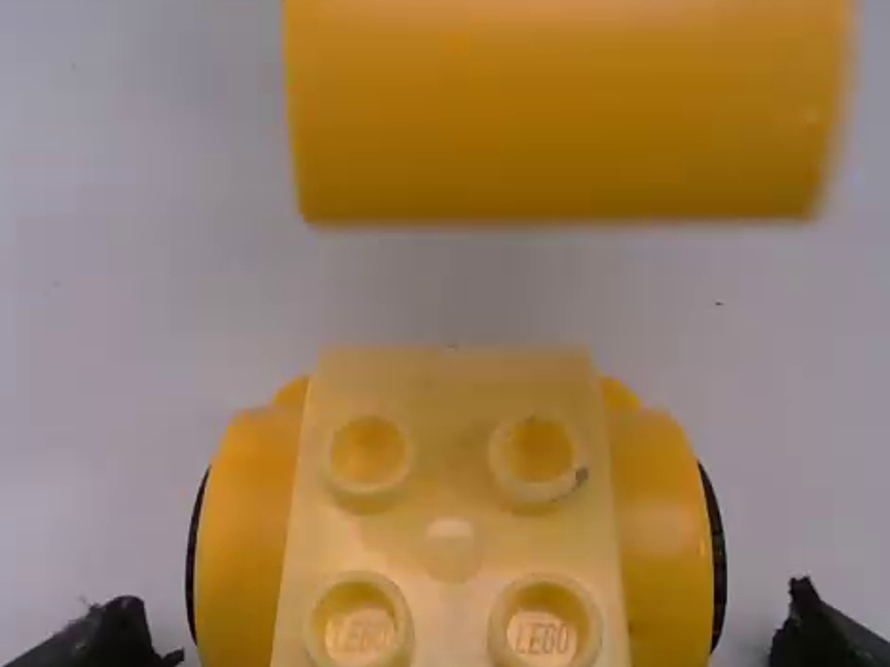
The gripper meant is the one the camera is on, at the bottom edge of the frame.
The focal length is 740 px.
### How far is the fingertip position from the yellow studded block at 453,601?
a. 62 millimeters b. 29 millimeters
b

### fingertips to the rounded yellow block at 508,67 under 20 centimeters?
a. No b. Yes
b

